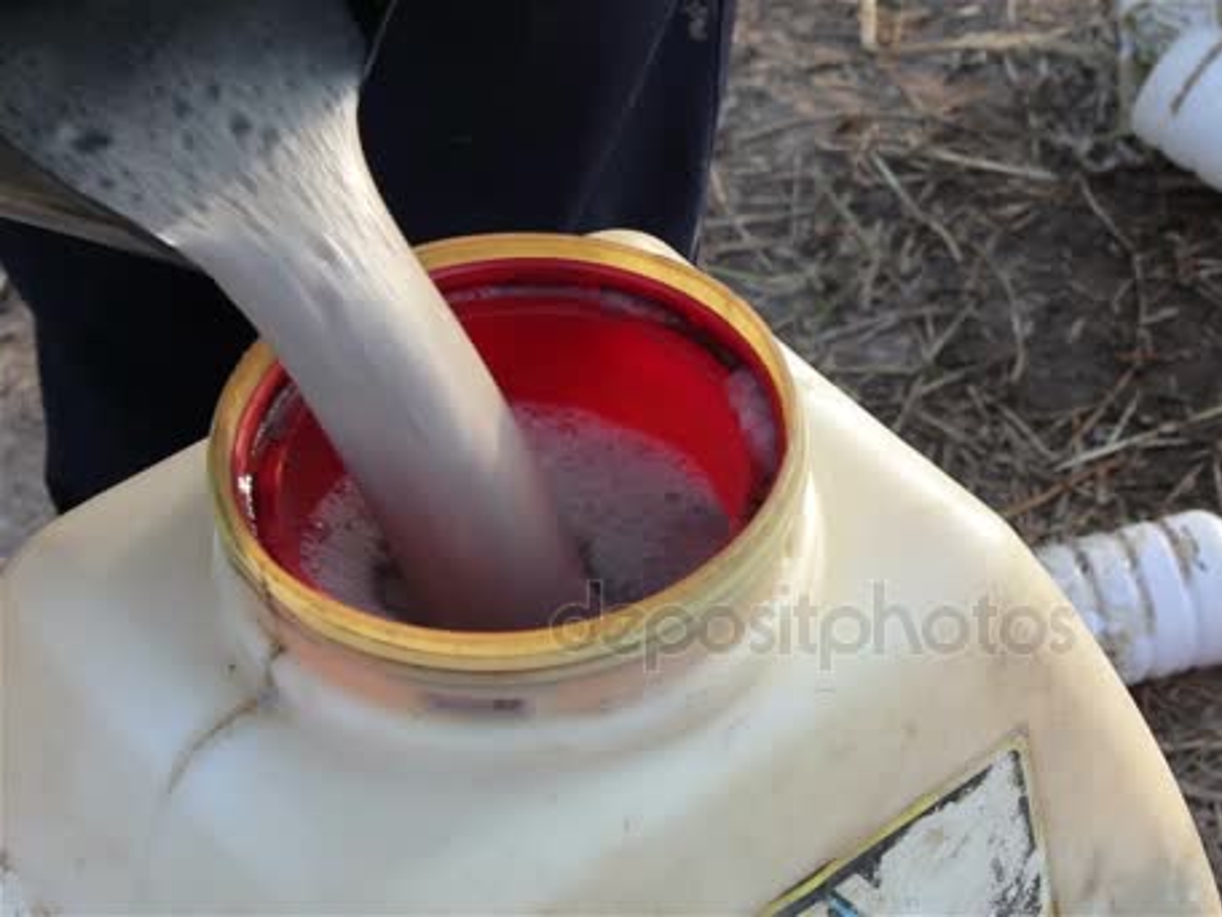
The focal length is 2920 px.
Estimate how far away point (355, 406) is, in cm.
75.6
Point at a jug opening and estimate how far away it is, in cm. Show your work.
Position in the image: (556, 392)
Edge pixels: (218, 489), (781, 376)
Span in the image = sqrt((781 - 218)^2 + (489 - 376)^2) = 574 px
Real span: about 16.0 cm
Distance from the camera = focal length * real span / span in the image = 2920 * 16.0 / 574 = 81.4 cm
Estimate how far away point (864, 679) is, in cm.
79.8
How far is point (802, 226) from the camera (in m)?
1.510
